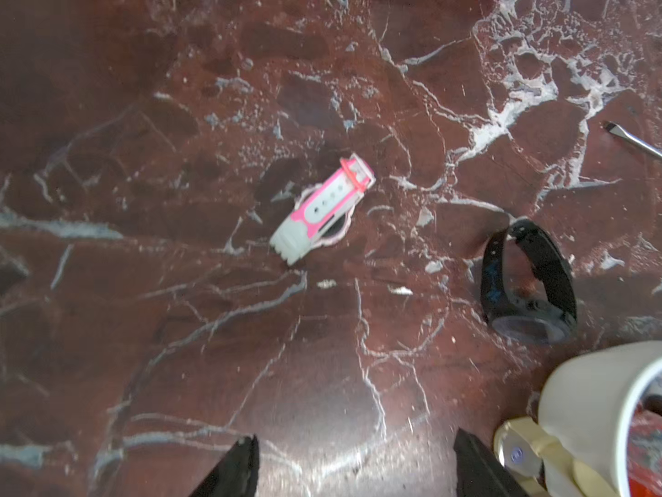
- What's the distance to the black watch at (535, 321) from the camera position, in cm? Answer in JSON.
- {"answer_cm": 17.8}
